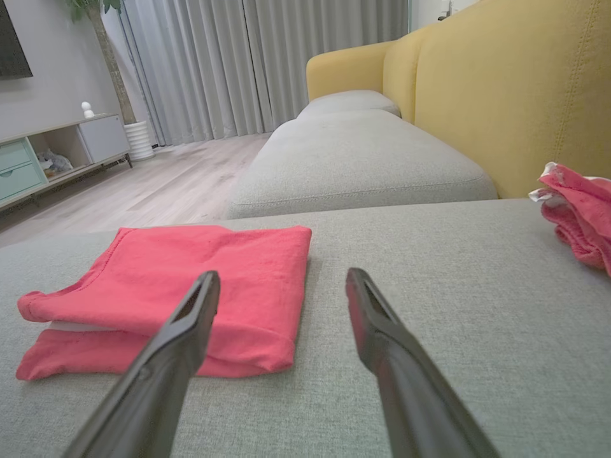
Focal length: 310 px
Question: The surface at (39,402) or the surface at (596,291), which one's closer? Return JSON.
Answer: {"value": "surface at (39,402)"}

Question: The surface at (288,97) or the surface at (135,286), which one's closer? Return JSON.
Answer: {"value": "surface at (135,286)"}

Question: The surface at (443,74) or the surface at (242,443), which one's closer? Return JSON.
Answer: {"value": "surface at (242,443)"}

Question: Does the surface at (605,170) fall at a range of less than 1.1 m from the camera? Return JSON.
Answer: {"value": true}

Question: Between the surface at (288,97) and the surface at (605,170), how far is it, in m? Return JSON.
Answer: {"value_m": 3.315}

Question: distance the surface at (135,286) and the surface at (242,443)
Answer in m. Return JSON.
Answer: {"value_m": 0.160}

Question: Kindly provide the distance between the surface at (596,291) and the surface at (39,402). Answer in m. Return JSON.
Answer: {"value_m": 0.407}

